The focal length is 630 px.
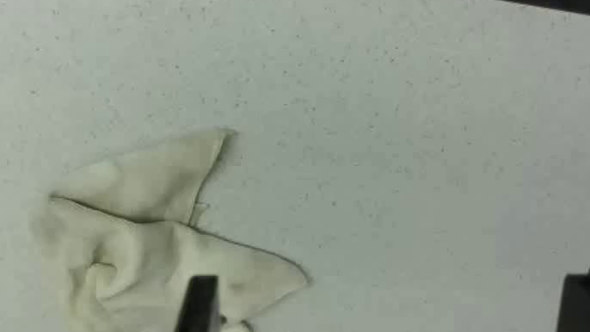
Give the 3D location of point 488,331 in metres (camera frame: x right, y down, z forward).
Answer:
(0.183, 0.157, 0.597)

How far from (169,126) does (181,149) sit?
21 mm

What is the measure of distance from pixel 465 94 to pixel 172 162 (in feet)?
0.754

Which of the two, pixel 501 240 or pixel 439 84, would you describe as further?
pixel 501 240

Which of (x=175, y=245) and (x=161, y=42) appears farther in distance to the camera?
(x=175, y=245)

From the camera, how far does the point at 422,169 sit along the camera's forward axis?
517mm

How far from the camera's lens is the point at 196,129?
47.3 cm

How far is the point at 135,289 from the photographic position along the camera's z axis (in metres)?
0.497

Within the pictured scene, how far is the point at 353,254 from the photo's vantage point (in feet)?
1.768

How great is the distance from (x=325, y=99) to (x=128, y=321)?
0.822 ft

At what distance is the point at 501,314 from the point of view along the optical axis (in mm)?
592

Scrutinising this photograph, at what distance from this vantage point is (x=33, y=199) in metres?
0.473

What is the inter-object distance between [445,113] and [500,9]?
0.273 feet

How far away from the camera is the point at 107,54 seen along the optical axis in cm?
44.2

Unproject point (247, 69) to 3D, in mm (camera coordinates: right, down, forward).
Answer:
(-35, -70, 462)

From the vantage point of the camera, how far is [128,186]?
0.473 metres

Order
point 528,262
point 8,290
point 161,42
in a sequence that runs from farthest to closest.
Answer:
point 528,262, point 8,290, point 161,42

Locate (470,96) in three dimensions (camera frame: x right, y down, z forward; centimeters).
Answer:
(13.4, -5.3, 49.8)

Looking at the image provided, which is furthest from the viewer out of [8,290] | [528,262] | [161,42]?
[528,262]

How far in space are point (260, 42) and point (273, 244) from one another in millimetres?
167

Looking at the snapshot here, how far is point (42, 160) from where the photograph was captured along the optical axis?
1.518 ft

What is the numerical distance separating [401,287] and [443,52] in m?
0.208

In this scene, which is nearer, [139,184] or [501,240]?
[139,184]
